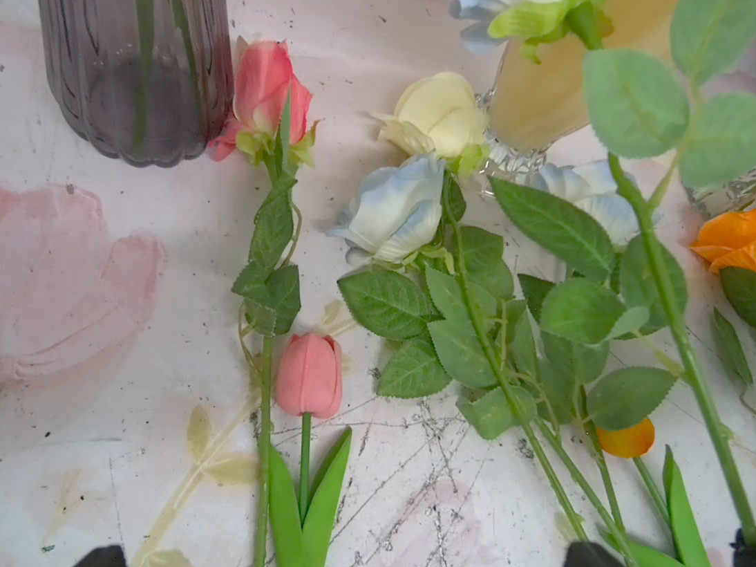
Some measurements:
Q1. Tell me how wide the pink tulip at (309, 364) is. Measure in centimetres. Tell me briefly.
A1. About 3.4 cm.

Q2. What's the range from the camera to the pink tulip at (309, 364) (centimetres)? Tell me briefly.
A2. About 24.6 cm.

